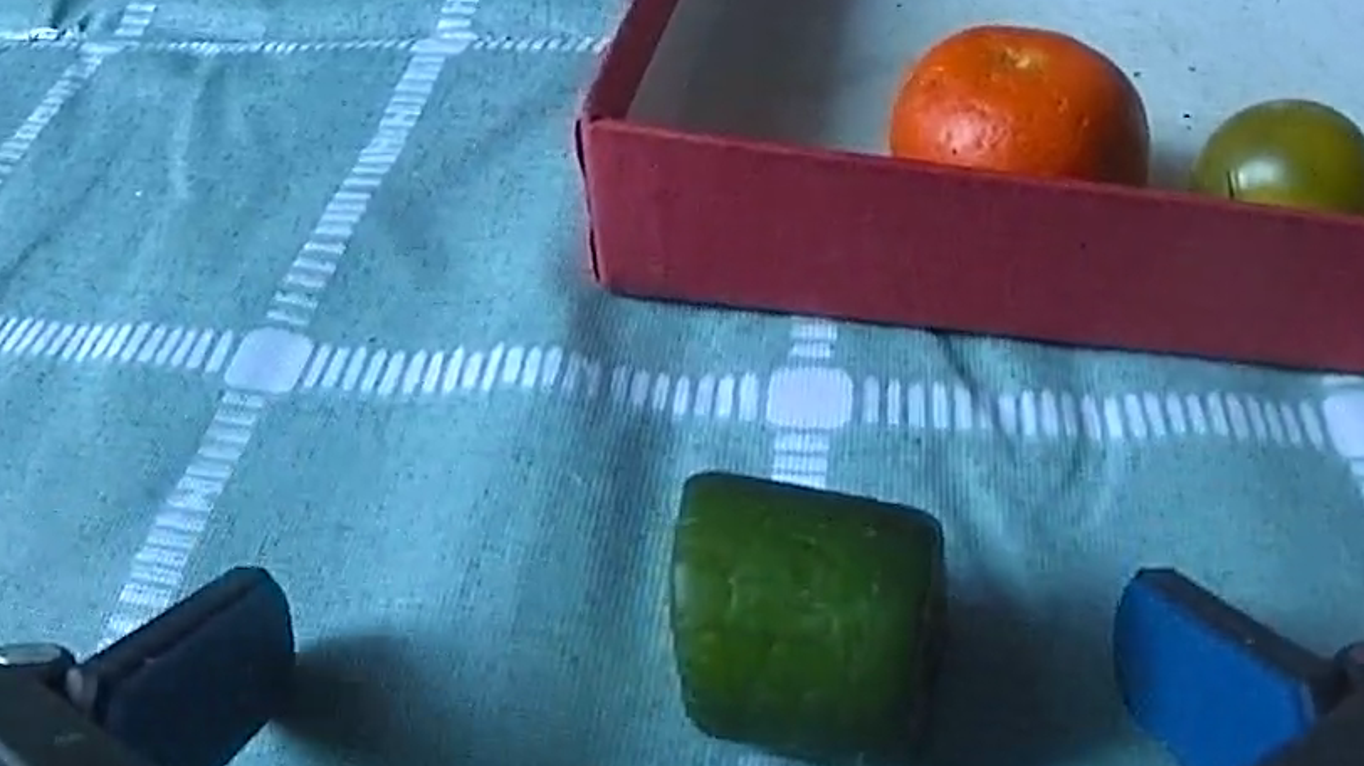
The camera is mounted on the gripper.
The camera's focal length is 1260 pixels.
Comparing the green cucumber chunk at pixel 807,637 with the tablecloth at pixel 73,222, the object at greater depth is the tablecloth.
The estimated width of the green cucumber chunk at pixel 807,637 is 0.030 metres.
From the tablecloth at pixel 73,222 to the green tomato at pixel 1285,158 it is 0.227 metres.
